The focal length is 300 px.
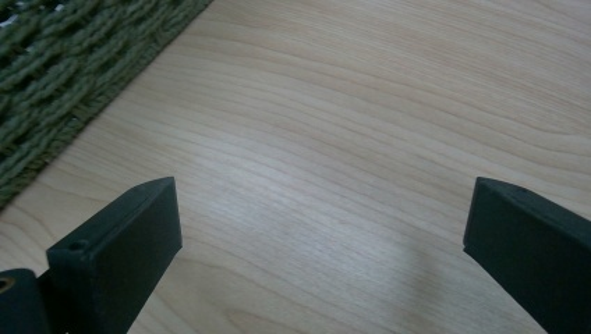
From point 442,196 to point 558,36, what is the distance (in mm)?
125

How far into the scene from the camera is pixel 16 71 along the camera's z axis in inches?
4.27

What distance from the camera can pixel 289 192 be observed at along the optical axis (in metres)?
0.126

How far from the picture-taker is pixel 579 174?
12.8cm

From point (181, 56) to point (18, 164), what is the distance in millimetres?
88

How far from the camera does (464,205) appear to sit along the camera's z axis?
4.83 inches

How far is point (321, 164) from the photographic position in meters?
0.132

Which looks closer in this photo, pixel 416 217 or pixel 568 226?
pixel 568 226

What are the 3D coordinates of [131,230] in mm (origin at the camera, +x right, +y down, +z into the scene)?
(-35, 14, 65)

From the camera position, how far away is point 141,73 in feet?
0.516

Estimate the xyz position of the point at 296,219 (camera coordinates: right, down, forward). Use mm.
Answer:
(1, 21, 121)

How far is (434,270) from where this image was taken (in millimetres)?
112

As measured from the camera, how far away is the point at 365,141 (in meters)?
0.137

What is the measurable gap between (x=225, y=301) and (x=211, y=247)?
0.021 meters

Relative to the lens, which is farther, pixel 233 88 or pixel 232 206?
pixel 233 88

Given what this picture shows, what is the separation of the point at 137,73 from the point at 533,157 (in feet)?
0.629

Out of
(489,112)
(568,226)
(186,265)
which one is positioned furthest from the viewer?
(489,112)

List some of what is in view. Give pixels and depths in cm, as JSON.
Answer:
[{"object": "basket wall", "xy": [62, 77], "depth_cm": 12.2}]
